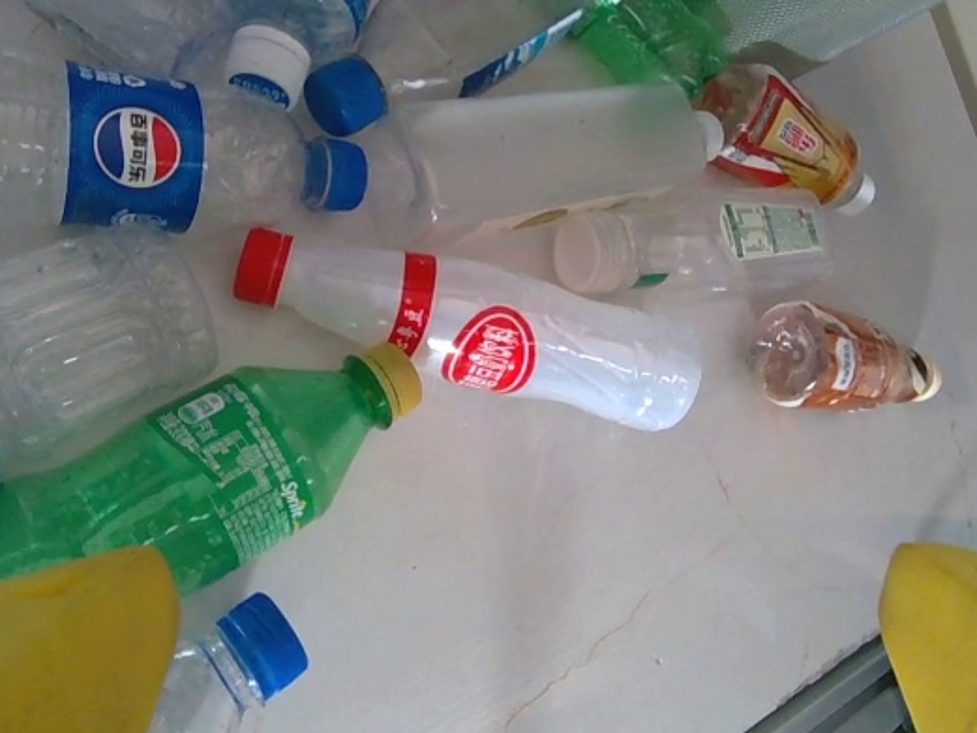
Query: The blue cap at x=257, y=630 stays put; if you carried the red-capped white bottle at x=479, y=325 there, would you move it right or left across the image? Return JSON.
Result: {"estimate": "left"}
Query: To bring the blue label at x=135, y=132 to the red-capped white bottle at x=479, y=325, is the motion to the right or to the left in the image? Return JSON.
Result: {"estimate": "right"}
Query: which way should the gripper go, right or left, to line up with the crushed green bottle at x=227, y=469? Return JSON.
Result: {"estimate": "left"}
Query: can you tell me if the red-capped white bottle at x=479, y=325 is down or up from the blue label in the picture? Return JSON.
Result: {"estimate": "down"}
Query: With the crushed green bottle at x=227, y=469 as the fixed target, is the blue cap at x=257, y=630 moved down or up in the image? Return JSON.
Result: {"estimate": "up"}
